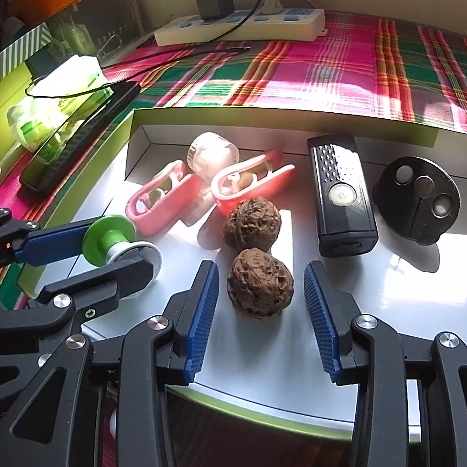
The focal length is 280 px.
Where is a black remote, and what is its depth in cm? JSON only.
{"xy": [346, 222], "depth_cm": 11.9}
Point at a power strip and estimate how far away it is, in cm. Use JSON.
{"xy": [292, 24], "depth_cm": 29.2}
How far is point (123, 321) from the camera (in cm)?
12.7
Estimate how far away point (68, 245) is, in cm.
12.1
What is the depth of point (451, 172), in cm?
14.3
